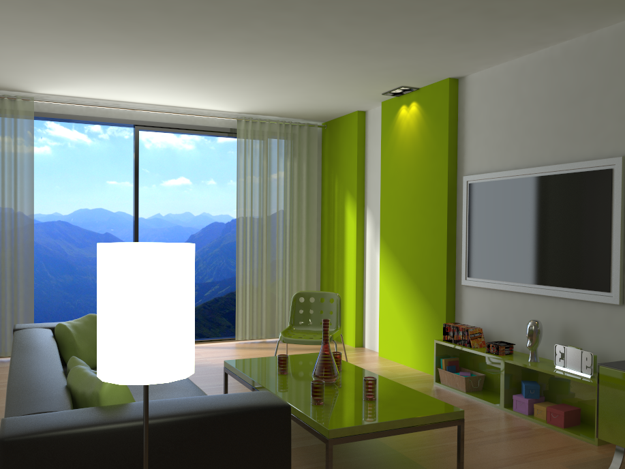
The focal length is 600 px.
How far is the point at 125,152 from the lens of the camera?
41.0ft

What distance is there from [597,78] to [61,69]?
163 inches

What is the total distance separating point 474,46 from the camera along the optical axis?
4390 mm

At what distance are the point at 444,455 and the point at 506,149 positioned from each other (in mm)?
2468

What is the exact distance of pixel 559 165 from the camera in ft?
14.0

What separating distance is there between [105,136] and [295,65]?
8488mm

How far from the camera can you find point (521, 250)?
4.58 meters

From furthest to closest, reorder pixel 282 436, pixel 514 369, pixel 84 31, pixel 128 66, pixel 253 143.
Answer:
1. pixel 253 143
2. pixel 128 66
3. pixel 514 369
4. pixel 84 31
5. pixel 282 436

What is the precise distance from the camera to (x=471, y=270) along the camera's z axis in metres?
5.09

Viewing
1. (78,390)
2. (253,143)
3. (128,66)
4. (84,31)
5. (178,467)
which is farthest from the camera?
(253,143)

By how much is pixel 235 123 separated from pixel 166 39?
2755 mm

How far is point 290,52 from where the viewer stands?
15.0 ft

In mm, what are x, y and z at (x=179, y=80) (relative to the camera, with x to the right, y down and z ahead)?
(-1192, -1384, 5435)

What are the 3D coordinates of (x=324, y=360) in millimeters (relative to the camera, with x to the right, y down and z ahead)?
(75, 768, 3680)

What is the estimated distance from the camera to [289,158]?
7.19 m

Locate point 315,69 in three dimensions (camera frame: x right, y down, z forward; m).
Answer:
(0.02, -1.37, 5.06)

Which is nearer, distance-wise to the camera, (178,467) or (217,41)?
(178,467)

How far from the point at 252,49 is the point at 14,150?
2934 mm

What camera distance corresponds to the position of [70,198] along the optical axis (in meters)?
12.0

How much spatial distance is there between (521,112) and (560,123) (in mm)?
399

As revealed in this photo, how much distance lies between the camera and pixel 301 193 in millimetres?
7298

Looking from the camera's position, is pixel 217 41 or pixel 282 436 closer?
pixel 282 436

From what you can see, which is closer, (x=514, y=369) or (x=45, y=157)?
(x=514, y=369)
